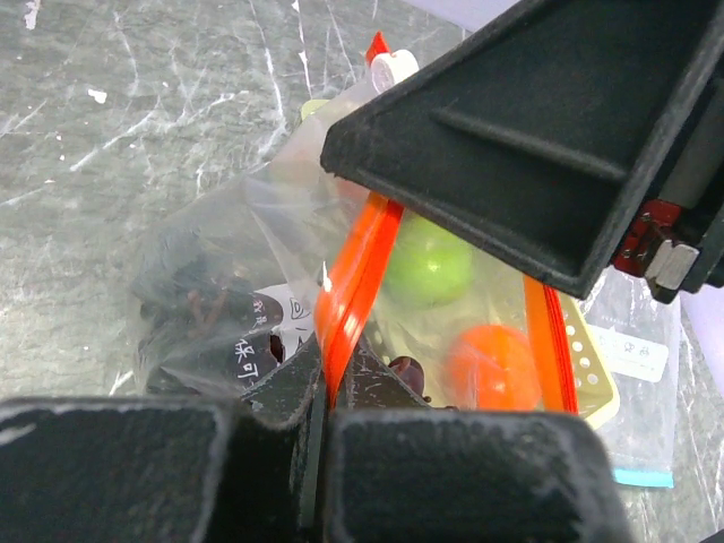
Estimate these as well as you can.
Prompt: What's the depth of pixel (394,183) in this frame?
Response: about 0.122 m

Prompt: Who's farther from the camera here, pixel (646,234) or pixel (577,386)?
Response: pixel (577,386)

Prompt: what's the gap in depth from pixel (63,98) to pixel (248,130)
Response: about 0.071 m

Prompt: How far are pixel (646,234) and pixel (509,468) from each other?
Response: about 0.097 m

Prompt: How do pixel (509,468) and pixel (715,302) compare, which is closer to the camera?
Response: pixel (509,468)

